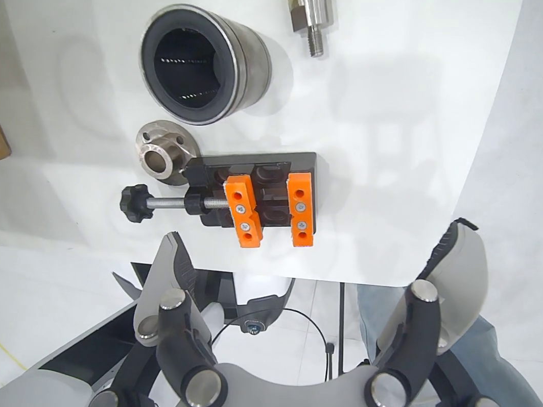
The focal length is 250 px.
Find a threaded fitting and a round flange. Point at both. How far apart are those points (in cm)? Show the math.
Threaded fitting: at (308, 3), depth ≈ 13.1 cm
Round flange: at (163, 152), depth ≈ 19.3 cm
Difference across the image ≈ 13.3 cm
Depth difference = 19.3 - 13.1 = 6.2 cm
Distance = √(difference across the image² + depth difference²) = √(13.3² + 6.2²) = 14.7 cm
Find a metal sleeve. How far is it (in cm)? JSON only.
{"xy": [207, 65], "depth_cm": 16.6}
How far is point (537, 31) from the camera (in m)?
0.566
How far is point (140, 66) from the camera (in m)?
0.118
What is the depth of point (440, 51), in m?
0.152
